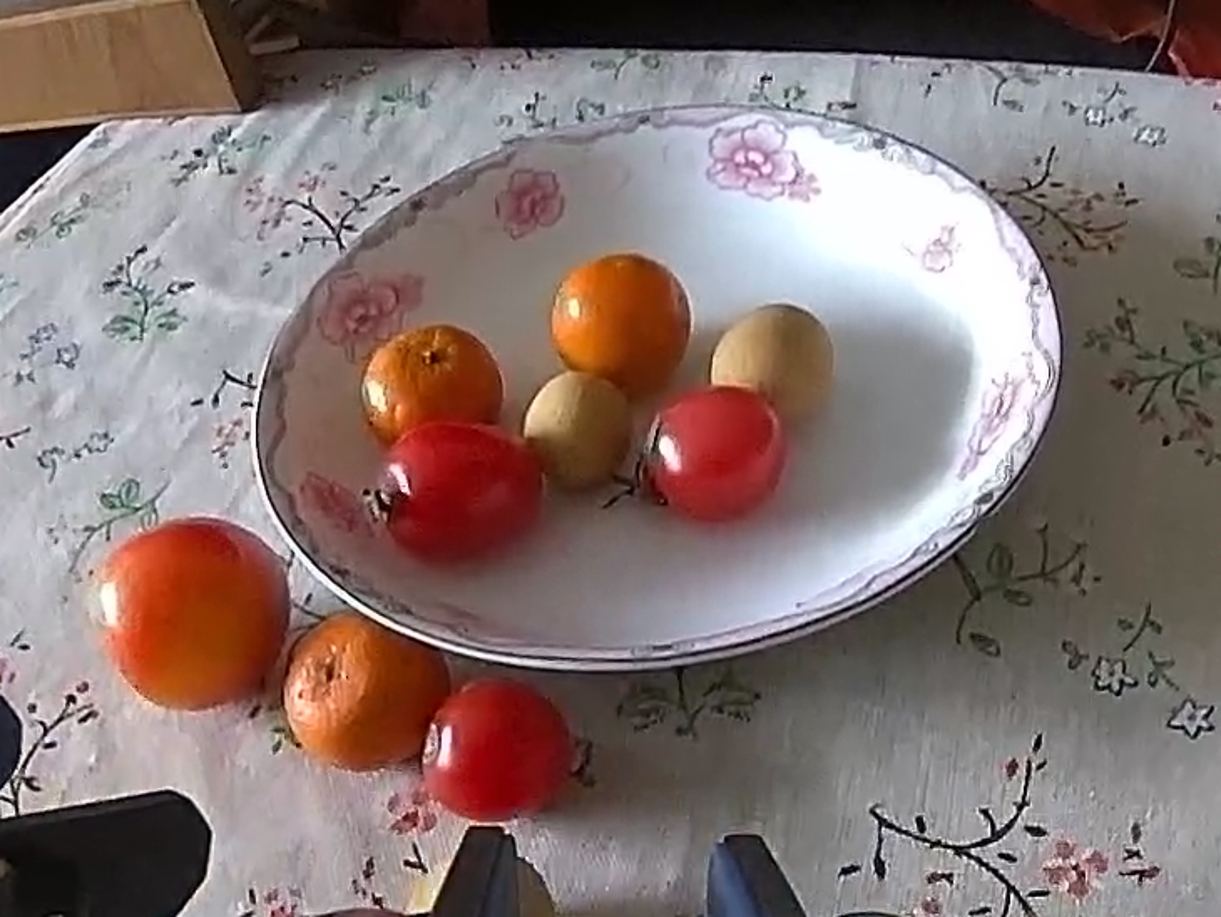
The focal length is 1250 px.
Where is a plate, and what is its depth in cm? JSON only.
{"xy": [845, 223], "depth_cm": 30.7}
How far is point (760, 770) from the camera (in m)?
0.236
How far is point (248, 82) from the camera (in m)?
0.437
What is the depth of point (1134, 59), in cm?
41.1
